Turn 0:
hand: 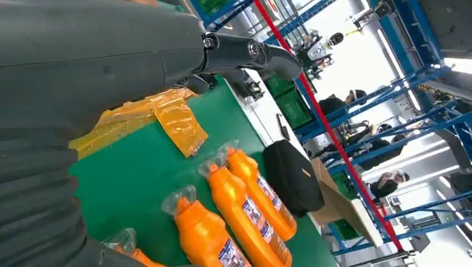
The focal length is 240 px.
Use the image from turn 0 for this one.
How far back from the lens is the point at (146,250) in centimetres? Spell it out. Thirty-five centimetres.
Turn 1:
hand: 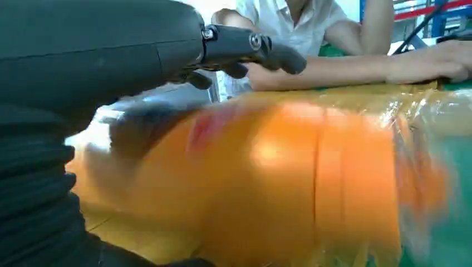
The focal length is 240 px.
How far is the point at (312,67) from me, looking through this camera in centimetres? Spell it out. Forty-one centimetres.
